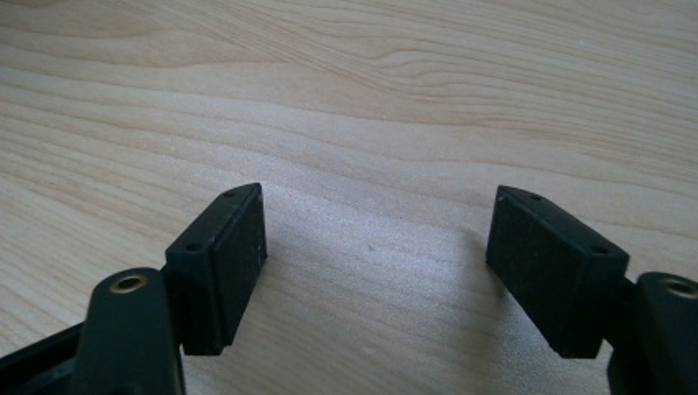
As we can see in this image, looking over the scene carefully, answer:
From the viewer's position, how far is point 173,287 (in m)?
0.063

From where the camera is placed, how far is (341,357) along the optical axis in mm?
93

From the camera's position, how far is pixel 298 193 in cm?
11.5

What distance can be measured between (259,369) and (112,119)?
0.338 feet

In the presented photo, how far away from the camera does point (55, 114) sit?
130 millimetres

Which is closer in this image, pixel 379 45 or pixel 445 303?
pixel 445 303

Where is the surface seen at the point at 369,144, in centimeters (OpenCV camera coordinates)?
(0.7, -1.8, 12.4)

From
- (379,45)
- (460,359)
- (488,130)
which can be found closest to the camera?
(460,359)

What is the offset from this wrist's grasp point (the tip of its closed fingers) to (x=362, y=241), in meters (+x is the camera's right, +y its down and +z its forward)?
(-0.004, 0.007, -0.005)

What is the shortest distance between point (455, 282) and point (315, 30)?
0.116 metres

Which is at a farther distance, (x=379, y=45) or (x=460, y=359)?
(x=379, y=45)

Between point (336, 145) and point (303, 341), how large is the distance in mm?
64

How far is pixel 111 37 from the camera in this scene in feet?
0.491

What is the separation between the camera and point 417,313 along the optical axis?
9.8 cm

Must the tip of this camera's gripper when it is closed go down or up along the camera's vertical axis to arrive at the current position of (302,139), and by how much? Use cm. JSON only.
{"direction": "up", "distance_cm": 2.7}

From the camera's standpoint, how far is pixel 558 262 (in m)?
0.067

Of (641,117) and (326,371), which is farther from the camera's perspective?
(641,117)

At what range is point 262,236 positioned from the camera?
0.299 ft

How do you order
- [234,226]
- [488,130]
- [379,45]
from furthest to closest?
[379,45], [488,130], [234,226]

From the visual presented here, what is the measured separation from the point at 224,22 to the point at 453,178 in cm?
11.8

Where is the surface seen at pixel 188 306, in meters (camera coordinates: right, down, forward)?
(-0.029, 0.020, 0.064)

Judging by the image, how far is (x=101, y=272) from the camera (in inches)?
4.05

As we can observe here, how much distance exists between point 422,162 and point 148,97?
4.09 inches

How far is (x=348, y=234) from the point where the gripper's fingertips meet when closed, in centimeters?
1.1

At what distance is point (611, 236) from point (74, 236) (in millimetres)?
164

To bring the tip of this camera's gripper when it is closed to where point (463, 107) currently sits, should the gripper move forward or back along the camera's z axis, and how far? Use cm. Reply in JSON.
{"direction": "forward", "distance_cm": 2.0}

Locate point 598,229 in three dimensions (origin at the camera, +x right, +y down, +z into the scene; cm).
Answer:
(7.7, 1.0, 11.0)
